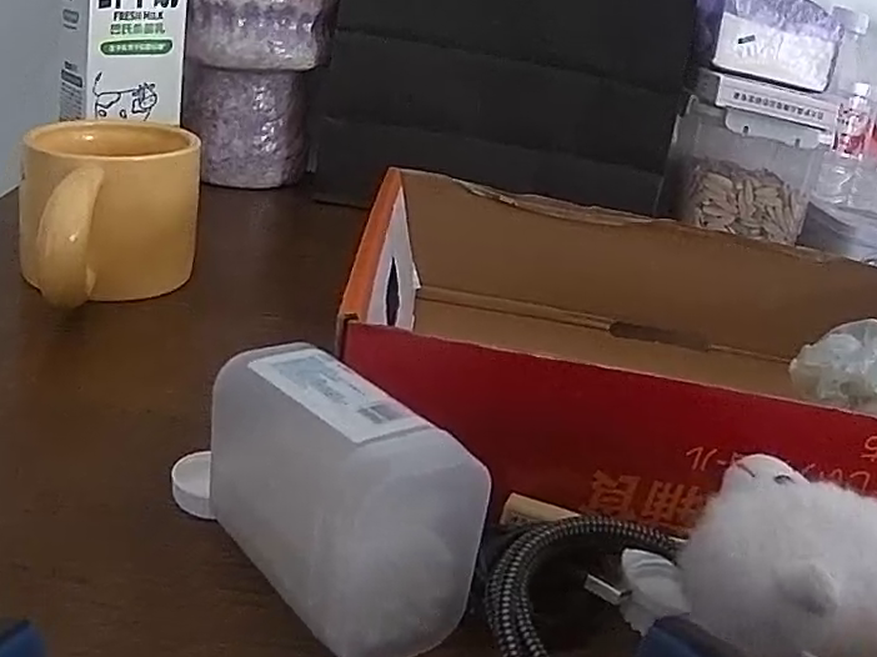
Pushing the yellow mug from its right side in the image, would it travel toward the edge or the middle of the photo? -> the edge
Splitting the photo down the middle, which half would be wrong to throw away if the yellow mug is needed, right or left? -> left
